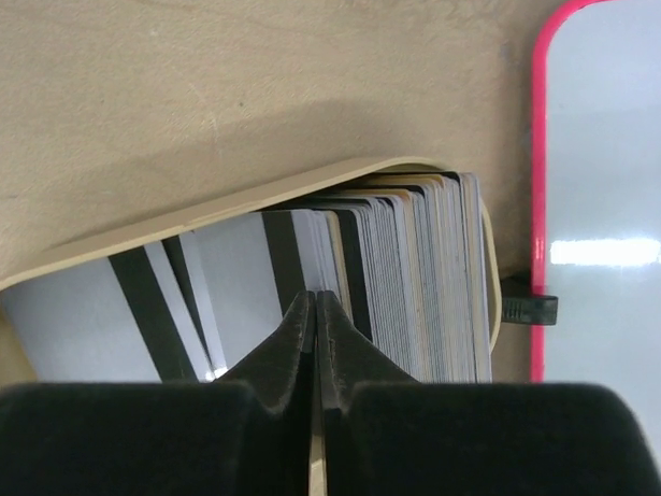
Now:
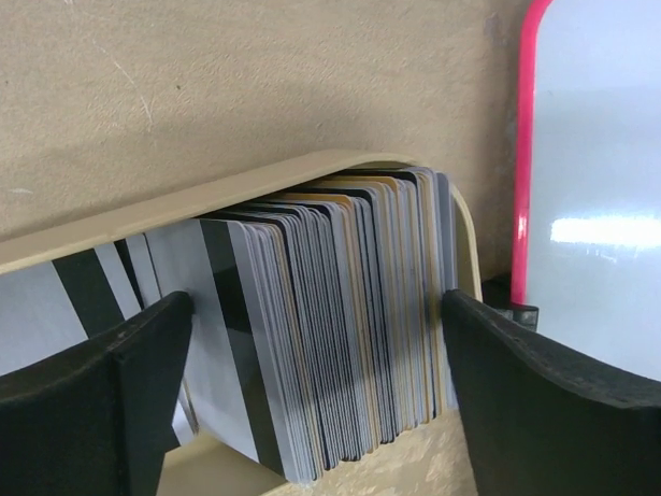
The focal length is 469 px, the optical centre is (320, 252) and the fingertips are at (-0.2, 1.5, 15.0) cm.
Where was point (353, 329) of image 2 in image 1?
[411, 311]
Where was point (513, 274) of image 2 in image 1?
[533, 269]
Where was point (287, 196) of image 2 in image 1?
[342, 191]
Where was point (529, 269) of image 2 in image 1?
[547, 265]
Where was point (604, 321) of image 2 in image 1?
[617, 310]
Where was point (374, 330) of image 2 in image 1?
[429, 312]
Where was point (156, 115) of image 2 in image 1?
[222, 128]
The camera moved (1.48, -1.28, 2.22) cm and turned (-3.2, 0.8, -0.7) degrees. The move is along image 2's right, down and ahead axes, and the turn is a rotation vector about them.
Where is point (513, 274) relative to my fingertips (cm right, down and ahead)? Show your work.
Same point in image 1: (533, 269)
Lens distortion: small
With the camera's turn undone = (533, 269) rotated by (3.2, -0.8, 0.7) degrees = (525, 245)
Parallax in y = 245 - 274 = -29 px
Pixels from centre = 245 - 252 = -7 px
Depth = (focal length * move down - pixels from centre * move ahead) / parallax = (469 * (-1.28) - (-7) * 2.22) / (-29) = (-600.32 - (-15.54)) / (-29) = -584.78 / (-29) = 20.2 cm
Right of the camera = (x - centre x) * depth / focal length = (513 - 320) * 20.2 / 469 = 8.3 cm
Down from the camera = (y - centre y) * depth / focal length = (274 - 252) * 20.2 / 469 = 0.9 cm
Offset = (right, down, depth) - fingertips = (8.3, 0.9, 20.2) - (-0.2, 1.5, 15.0) = (8.5, -0.6, 5.2) cm
Between the fingers? no
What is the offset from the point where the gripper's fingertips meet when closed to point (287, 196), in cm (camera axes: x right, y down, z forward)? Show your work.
Same point in image 1: (342, 191)
Lens distortion: small
With the camera's turn undone = (342, 191) rotated by (3.2, -0.8, 0.7) degrees = (337, 164)
Parallax in x = 337 - 287 = 50 px
Pixels from centre = 337 - 320 = 17 px
Depth = (focal length * move right - pixels from centre * move ahead) / parallax = (469 * 1.48 - 17 * 2.22) / 50 = (694.12 - 37.74) / 50 = 656.38 / 50 = 13.1 cm
Right of the camera = (x - centre x) * depth / focal length = (287 - 320) * 13.1 / 469 = -0.9 cm
Down from the camera = (y - centre y) * depth / focal length = (196 - 252) * 13.1 / 469 = -1.6 cm
Offset = (right, down, depth) - fingertips = (-0.9, -1.6, 13.1) - (-0.2, 1.5, 15.0) = (-0.7, -3.1, -1.9) cm
Between the fingers? no
